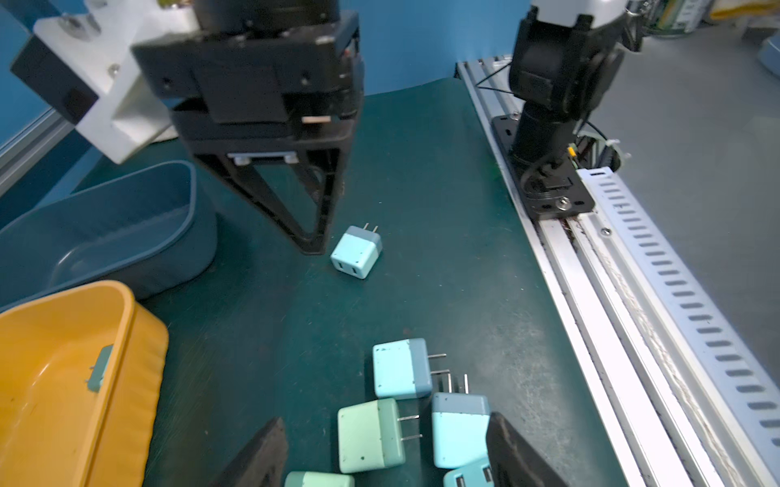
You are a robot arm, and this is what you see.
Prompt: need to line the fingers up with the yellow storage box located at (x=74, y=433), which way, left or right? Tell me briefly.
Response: Should be left.

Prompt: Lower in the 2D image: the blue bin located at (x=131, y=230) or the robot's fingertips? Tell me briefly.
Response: In the 2D image, the robot's fingertips appear lower than the blue bin located at (x=131, y=230).

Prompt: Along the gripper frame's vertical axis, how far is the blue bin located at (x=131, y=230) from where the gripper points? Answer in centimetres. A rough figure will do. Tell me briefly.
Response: Go 5 centimeters down.

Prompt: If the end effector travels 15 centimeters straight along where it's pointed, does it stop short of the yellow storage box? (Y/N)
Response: N

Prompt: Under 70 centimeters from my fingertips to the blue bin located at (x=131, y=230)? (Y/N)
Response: Y

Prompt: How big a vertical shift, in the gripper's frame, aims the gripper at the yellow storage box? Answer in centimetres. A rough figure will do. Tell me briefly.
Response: Estimate: 15 centimeters down.

